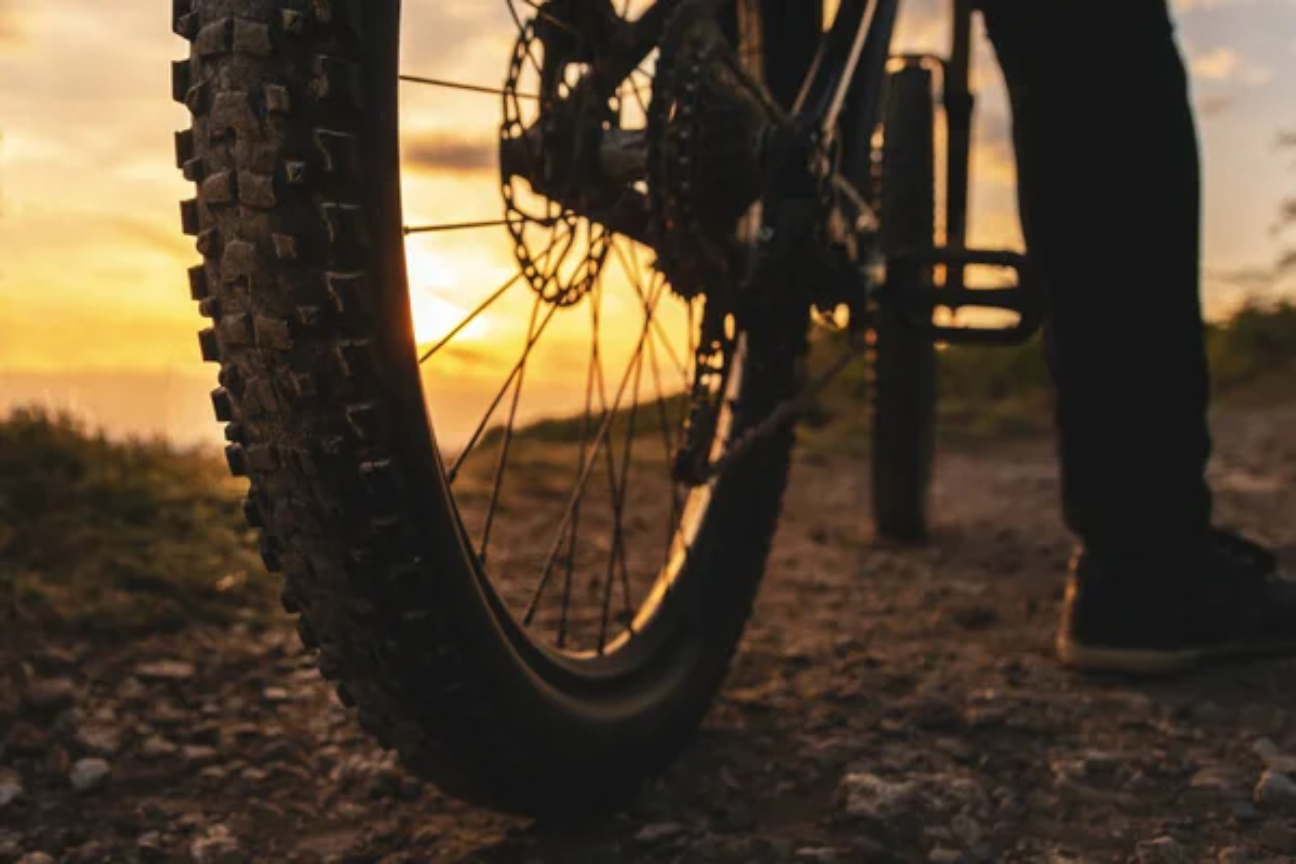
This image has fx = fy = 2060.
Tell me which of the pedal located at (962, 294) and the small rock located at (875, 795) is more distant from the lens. pedal
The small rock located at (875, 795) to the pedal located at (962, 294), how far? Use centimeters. 40.5
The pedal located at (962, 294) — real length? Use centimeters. 11.4
